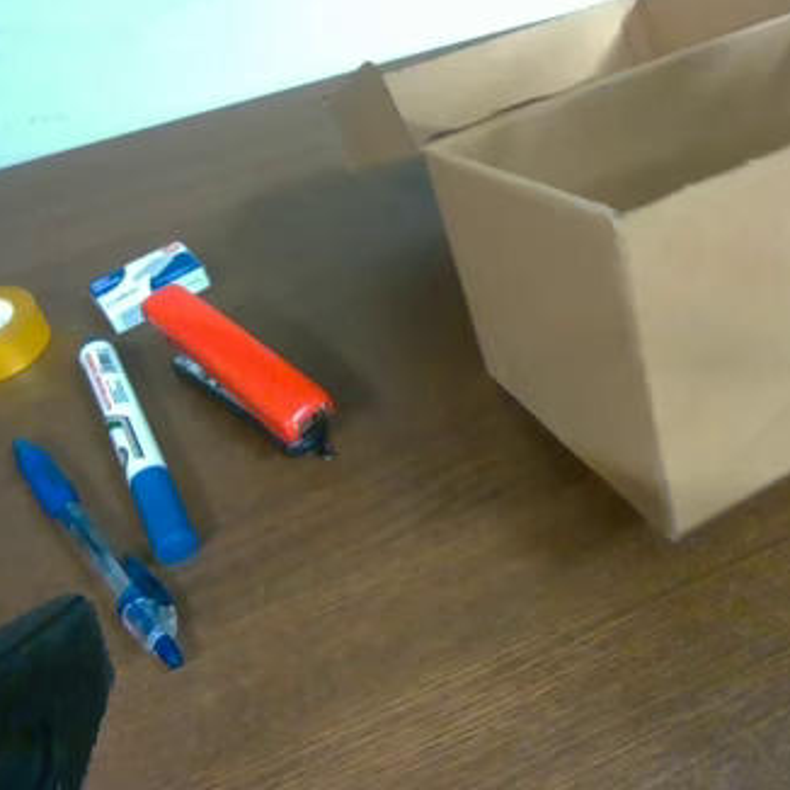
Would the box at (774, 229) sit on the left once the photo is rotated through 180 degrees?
Yes.
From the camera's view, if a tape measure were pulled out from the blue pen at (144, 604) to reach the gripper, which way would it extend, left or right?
Right.
